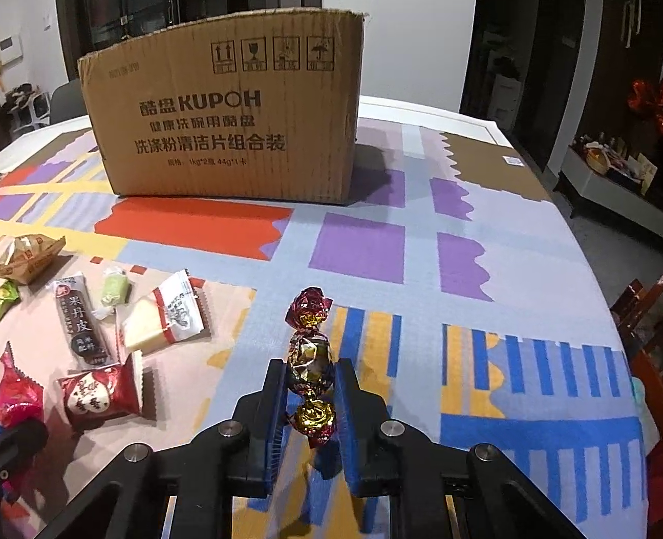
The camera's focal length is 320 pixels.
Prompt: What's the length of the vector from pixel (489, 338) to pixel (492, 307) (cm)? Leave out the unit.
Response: 2.6

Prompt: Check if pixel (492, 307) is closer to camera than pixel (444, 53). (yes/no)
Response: yes

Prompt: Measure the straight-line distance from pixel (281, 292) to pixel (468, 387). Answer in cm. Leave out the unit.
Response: 12.2

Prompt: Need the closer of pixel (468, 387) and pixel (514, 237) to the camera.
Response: pixel (468, 387)

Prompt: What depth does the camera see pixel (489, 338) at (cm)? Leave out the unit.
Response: 17.3

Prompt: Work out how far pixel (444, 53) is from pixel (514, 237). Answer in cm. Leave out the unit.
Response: 116.2

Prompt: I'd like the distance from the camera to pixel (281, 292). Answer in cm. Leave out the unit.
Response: 19.1

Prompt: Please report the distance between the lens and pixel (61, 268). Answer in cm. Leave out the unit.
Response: 19.5

